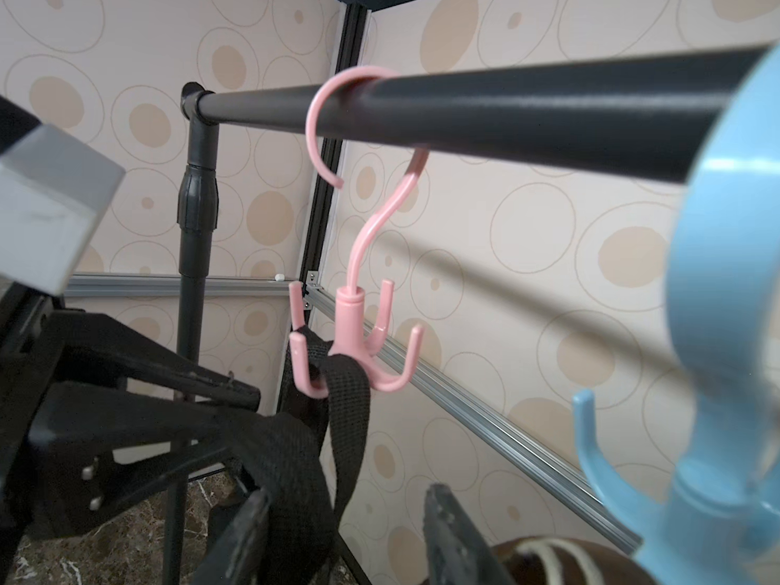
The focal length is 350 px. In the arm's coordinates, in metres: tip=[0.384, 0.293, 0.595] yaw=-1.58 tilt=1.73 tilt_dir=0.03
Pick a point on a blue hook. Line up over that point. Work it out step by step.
Blue hook: pixel (745, 261)
Where the gripper would land: (341, 541)
Error right in the image ≈ 0.028 m
Error up in the image ≈ -0.036 m (measured in the arm's xy plane; from this camera angle, the point appears above the landing spot)
Image right, in the arm's axes = (cos(yaw), sin(yaw)) = (cos(-1.58), sin(-1.58)) = (-0.009, -1.000)
Image up, in the arm's axes = (-sin(yaw), cos(yaw)) = (1.000, -0.009)
Move = error right · image right + error up · image up = 0.028 · (-0.009, -1.000) + (-0.036) · (1.000, -0.009) = (-0.036, -0.028) m
New position = tip + move = (0.384, 0.293) + (-0.036, -0.028) = (0.348, 0.265) m
Length of the move = √((-0.036)² + (-0.028)²) = 0.046 m
Already lined up (within 0.02 m)? 0.046 ≥ 0.02, so no
